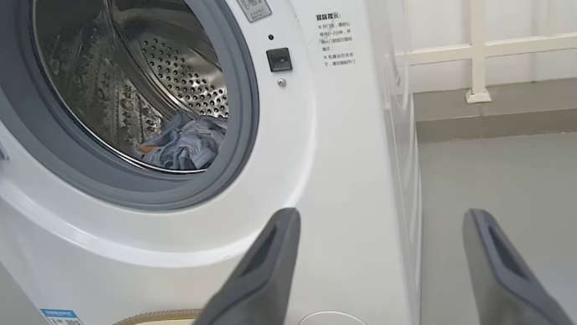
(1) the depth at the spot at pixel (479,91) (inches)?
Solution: 41.4 inches, roughly.
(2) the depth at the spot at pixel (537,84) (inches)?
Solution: 42.4 inches, roughly.
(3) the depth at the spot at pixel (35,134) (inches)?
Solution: 20.9 inches, roughly.
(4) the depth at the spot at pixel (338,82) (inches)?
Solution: 14.6 inches, roughly.
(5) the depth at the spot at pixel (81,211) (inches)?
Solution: 22.5 inches, roughly.
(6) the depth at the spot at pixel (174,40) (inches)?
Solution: 29.9 inches, roughly.
